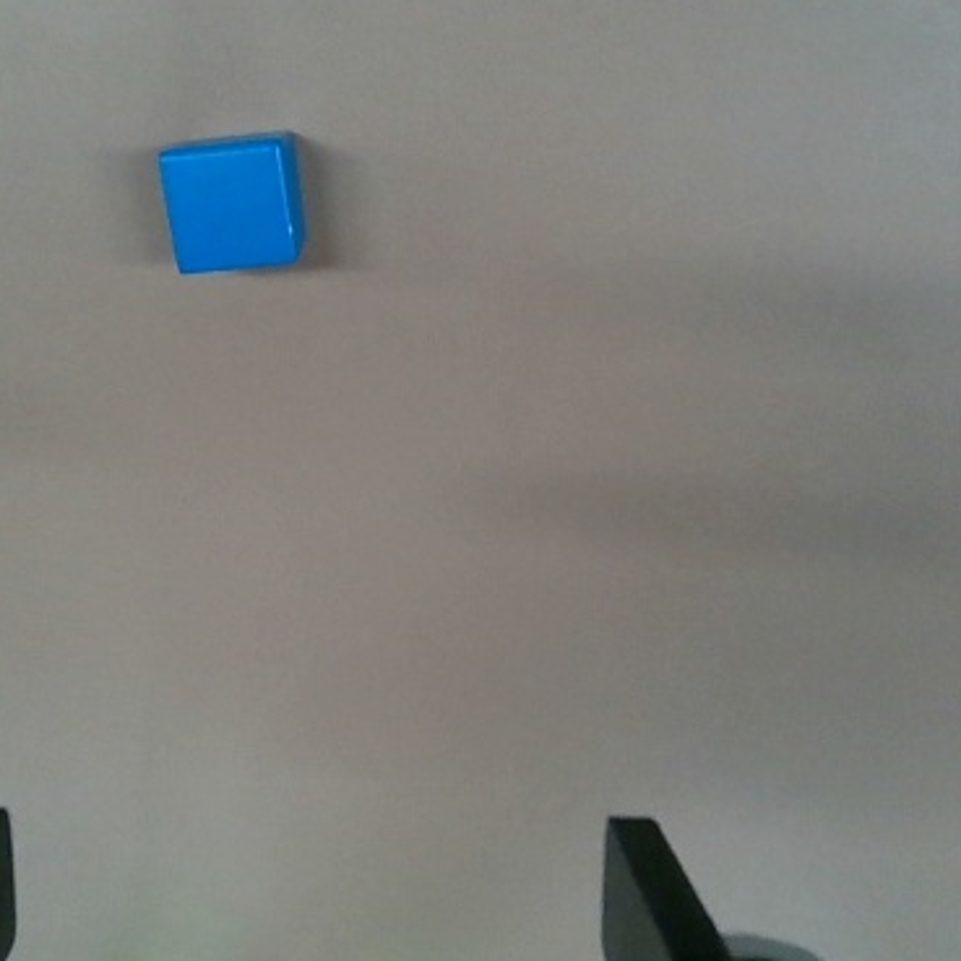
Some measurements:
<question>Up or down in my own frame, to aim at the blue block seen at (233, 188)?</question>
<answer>up</answer>
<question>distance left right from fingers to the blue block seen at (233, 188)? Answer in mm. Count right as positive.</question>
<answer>-48</answer>
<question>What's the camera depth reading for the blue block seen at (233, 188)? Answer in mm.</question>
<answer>403</answer>
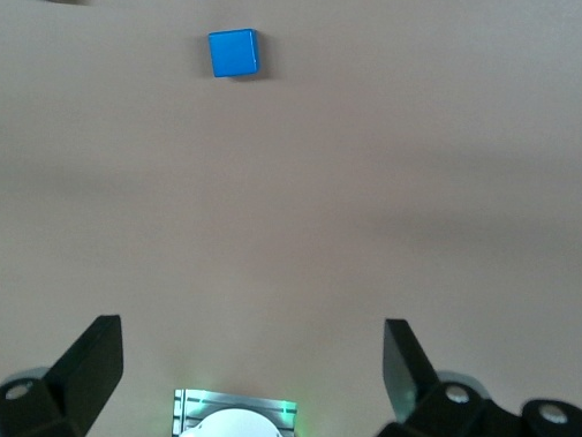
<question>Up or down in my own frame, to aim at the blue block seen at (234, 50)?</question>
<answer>up</answer>
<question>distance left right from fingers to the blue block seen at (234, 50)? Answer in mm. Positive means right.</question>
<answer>-46</answer>
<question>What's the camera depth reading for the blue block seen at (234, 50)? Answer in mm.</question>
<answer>505</answer>
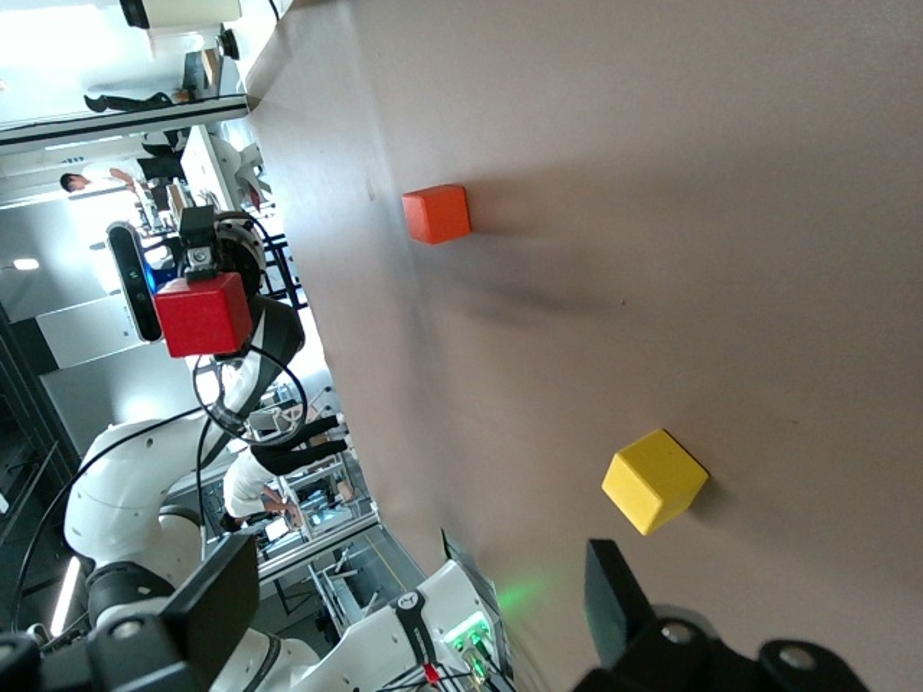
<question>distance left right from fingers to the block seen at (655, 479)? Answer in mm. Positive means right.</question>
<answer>148</answer>
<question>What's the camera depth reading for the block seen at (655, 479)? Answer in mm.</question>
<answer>397</answer>
